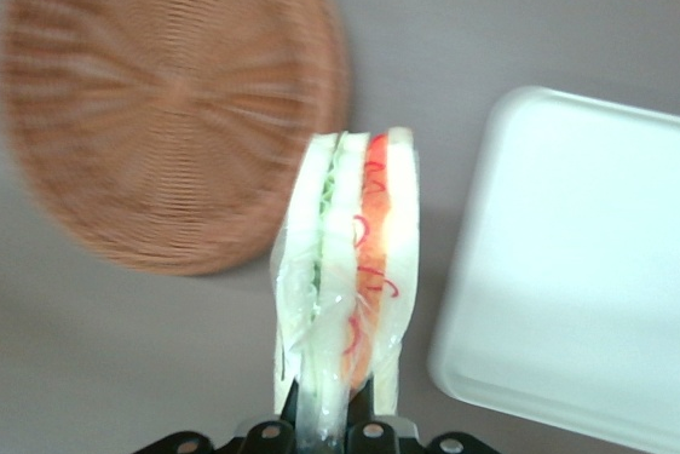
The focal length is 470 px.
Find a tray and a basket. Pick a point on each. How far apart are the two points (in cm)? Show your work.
Tray: pixel (610, 275), depth ≈ 37.9 cm
Basket: pixel (163, 105), depth ≈ 40.0 cm
Offset in the image plane ≈ 39.8 cm
Depth offset = 40.0 − 37.9 = 2.1 cm
Distance = √(offset in the image plane² + depth offset²) = √(39.8² + 2.1²) = 39.9 cm
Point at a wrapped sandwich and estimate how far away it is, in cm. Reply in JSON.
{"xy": [346, 287], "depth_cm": 14.0}
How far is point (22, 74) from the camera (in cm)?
38.4
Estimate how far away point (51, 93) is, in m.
0.400
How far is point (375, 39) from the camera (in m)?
0.378
